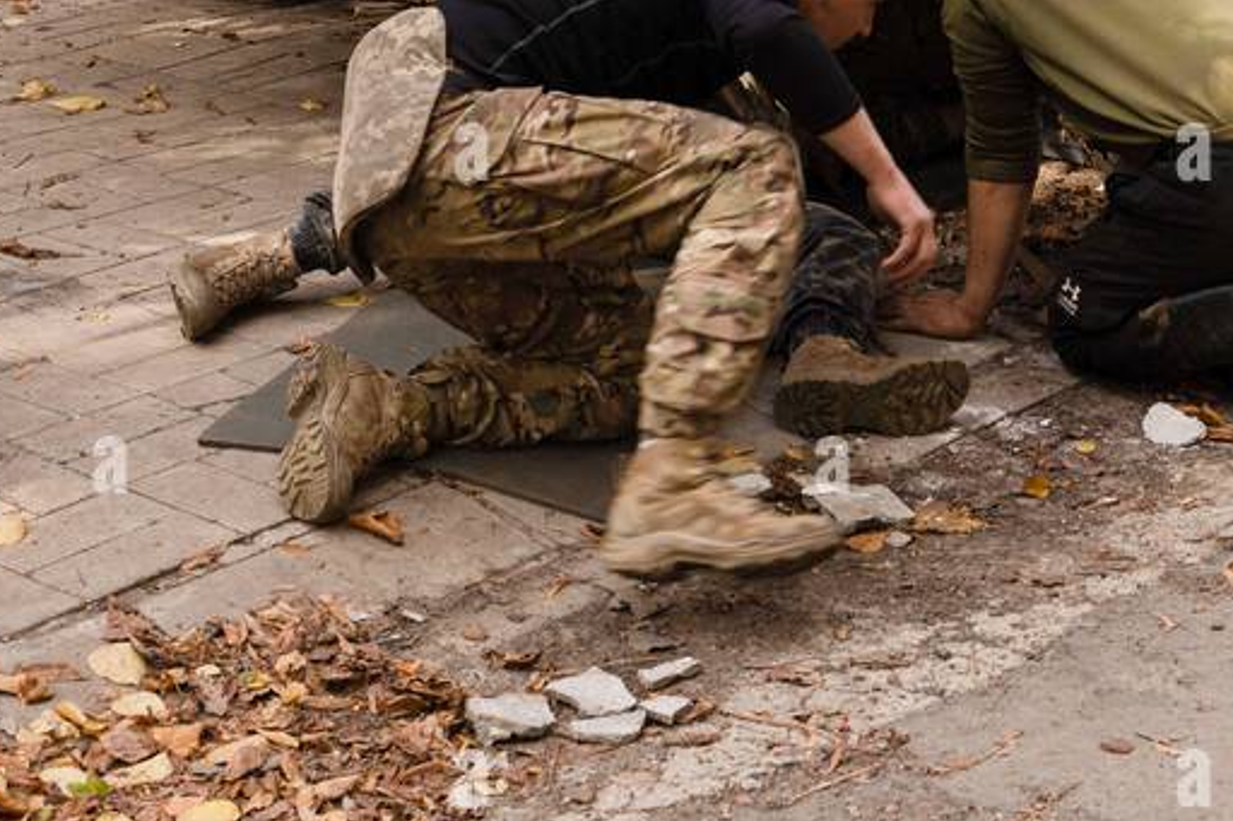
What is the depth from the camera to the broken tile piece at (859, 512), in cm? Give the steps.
Edges: (805, 488), (913, 517)
True size parallel to the image plane ≈ 18.3 cm
Size in the image = √((913 - 805)² + (517 - 488)²) = 112 px
Focal length ≈ 3160 px
Distance from the camera = focal length × true size / size in the image = 3160 × 18.3 / 112 = 516.3 cm
